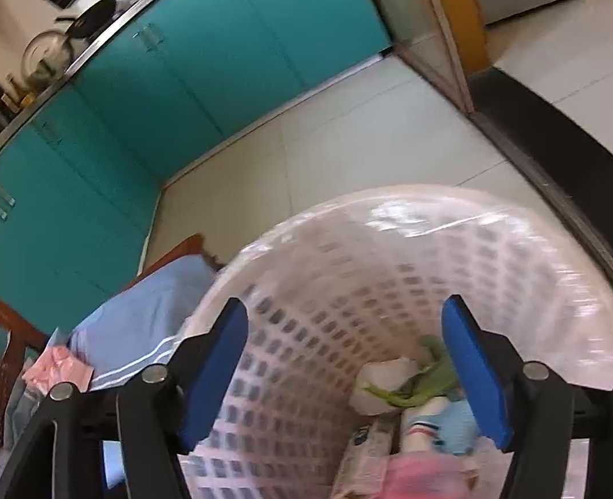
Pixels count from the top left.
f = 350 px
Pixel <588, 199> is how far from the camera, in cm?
approx. 54.6 cm
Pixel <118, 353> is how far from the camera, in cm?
approx. 37.3 cm
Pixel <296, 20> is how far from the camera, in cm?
approx. 117.1 cm
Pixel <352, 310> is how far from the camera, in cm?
approx. 30.6 cm
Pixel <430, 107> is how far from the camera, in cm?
approx. 101.1 cm
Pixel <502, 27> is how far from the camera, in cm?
approx. 106.2 cm
